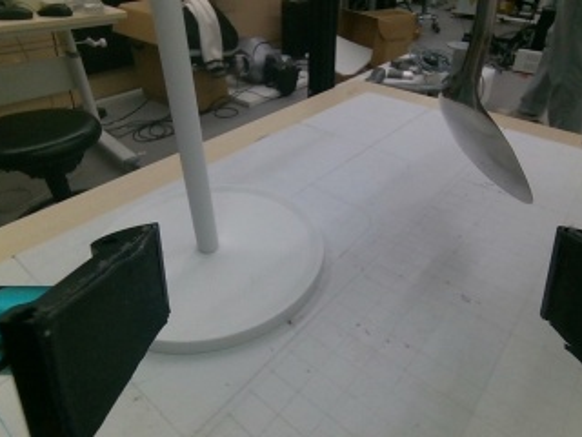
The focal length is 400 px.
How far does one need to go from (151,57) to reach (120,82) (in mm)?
409

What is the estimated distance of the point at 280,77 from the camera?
7.863 ft

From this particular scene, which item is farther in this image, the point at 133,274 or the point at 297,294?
the point at 297,294

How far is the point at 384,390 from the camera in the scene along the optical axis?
25.6 centimetres

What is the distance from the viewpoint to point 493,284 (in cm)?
32.9

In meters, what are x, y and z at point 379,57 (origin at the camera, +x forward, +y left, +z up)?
(2.585, -0.588, 1.070)

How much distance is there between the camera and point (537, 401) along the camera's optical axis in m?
0.245

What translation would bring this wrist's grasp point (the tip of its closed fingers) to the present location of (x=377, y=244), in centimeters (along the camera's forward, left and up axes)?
(26.3, -6.7, -1.8)

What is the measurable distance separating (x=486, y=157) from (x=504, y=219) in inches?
6.37

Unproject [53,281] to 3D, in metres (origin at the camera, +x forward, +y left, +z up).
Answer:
(0.346, 0.201, -0.053)

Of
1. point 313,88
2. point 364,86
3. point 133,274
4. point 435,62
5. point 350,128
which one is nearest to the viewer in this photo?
point 133,274

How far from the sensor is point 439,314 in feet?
1.003

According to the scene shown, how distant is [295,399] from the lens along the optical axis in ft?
0.830

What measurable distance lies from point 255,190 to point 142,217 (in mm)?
118

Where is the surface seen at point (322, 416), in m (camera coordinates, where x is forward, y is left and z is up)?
(0.244, -0.020, -0.123)

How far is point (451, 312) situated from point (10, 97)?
1961 millimetres

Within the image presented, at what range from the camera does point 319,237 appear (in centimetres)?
36.9

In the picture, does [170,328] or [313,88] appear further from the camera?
[313,88]

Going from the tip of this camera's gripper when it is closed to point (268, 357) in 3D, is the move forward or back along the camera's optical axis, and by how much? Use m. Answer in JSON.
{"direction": "forward", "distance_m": 0.167}

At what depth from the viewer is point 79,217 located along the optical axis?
17.45 inches

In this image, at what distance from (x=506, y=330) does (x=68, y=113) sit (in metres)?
1.260

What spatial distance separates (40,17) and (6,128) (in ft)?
1.506

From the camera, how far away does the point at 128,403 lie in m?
0.255

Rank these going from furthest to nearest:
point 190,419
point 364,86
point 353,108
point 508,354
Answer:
1. point 364,86
2. point 353,108
3. point 508,354
4. point 190,419

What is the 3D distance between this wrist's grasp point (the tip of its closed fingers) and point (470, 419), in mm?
196

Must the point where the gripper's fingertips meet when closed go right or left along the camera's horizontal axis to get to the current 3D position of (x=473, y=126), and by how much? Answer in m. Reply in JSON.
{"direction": "right", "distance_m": 0.109}

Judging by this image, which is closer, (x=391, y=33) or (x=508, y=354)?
(x=508, y=354)
